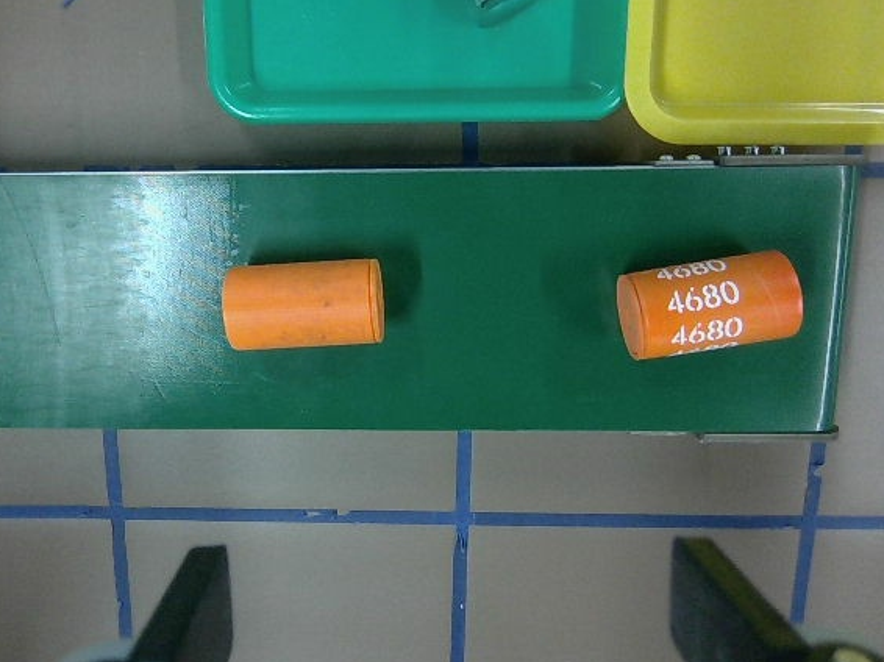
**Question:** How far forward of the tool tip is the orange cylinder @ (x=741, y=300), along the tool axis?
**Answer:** 8.6 in

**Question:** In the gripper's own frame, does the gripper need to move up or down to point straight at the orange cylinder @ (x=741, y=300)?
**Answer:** up

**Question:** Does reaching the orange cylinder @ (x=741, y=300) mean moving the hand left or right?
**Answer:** right

